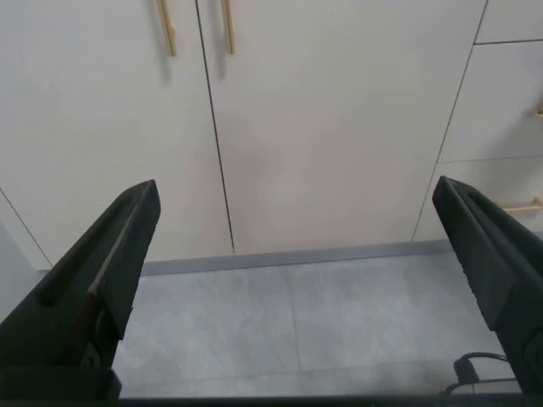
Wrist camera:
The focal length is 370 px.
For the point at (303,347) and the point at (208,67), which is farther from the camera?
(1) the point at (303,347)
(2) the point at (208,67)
1

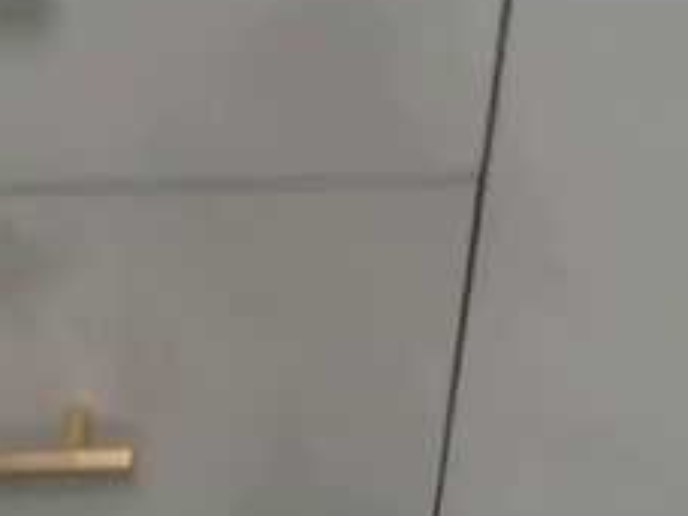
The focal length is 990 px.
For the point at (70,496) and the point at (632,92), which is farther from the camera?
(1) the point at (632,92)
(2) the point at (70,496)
2

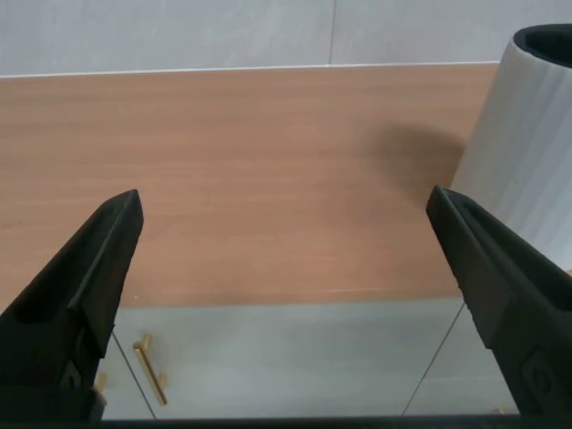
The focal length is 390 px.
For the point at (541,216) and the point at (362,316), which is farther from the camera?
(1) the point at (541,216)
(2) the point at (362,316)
2

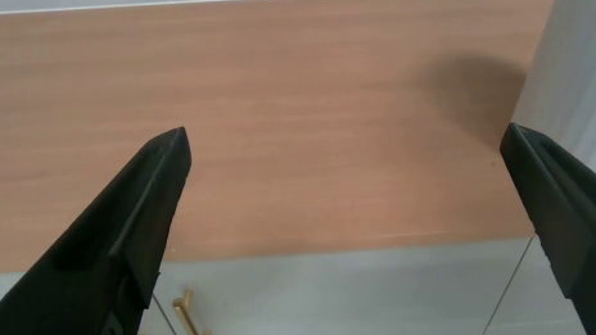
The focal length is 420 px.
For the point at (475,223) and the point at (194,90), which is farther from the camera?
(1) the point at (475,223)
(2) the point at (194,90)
2

